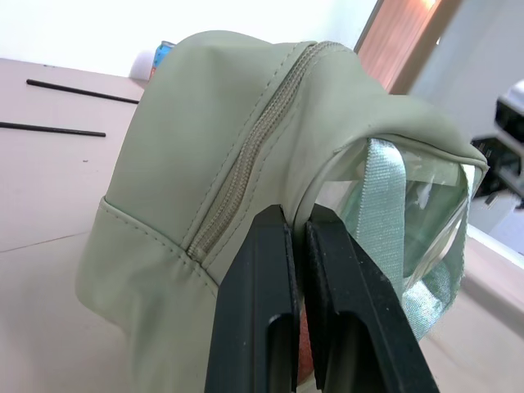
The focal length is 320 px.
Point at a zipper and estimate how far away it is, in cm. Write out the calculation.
Pixel: (224, 208)
Opposite edges: (190, 256), (325, 42)
Size in pixels = sqrt((325 - 190)^2 + (256 - 42)^2) = 253 px
Real size ≈ 9.1 cm
Distance = focal length * real size / size in pixels = 320 * 9.1 / 253 = 11.5 cm
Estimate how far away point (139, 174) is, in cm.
13.2
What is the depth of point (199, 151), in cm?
12.1
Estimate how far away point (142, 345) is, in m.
0.130
